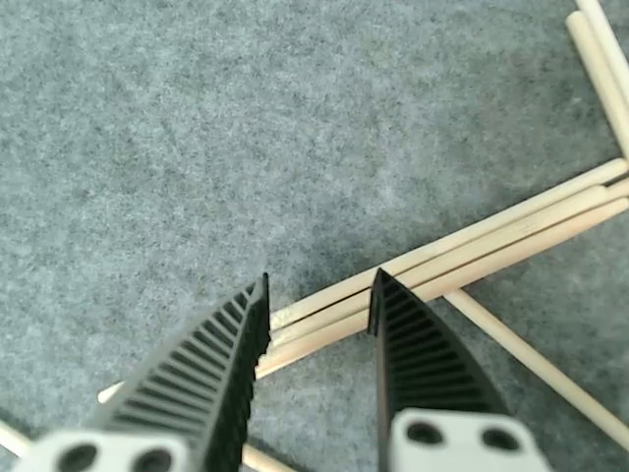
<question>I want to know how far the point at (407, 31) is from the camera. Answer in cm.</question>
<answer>The point at (407, 31) sits about 16.0 centimeters away.</answer>
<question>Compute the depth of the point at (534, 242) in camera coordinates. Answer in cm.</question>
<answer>I'd say 14.4 centimeters.</answer>
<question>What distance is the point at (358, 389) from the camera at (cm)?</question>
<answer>15.2 centimeters from the camera.</answer>
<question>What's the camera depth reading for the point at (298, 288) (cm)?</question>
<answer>Around 15.6 centimeters.</answer>
